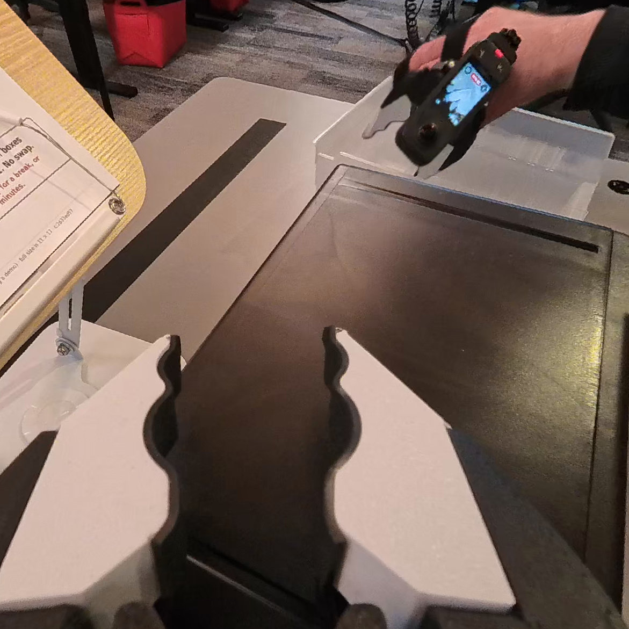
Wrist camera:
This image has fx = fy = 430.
How distant is the spot at pixel 621,40 from the spot at pixel 175,37 in cm? Just the number.
275.6
How distant is the spot at pixel 367,524 from the spot at pixel 386,179 in cm? Just the number.
23.2
How distant is the spot at pixel 435,475 from the spot at pixel 565,501 in cm? Just the number.
9.5
Estimate how far from the lens the spot at pixel 621,40 is. Measure in cm. Just the number.
47.1
Find the distance between the spot at pixel 367,524 and the camera. Measure in cm. Just the number.
6.9
farther from camera: the spot at pixel 386,179 or the spot at pixel 175,37?
spot at pixel 175,37
I want to know how far the spot at pixel 26,516 is from the camera. Measure in cm. Just the number.
6.2
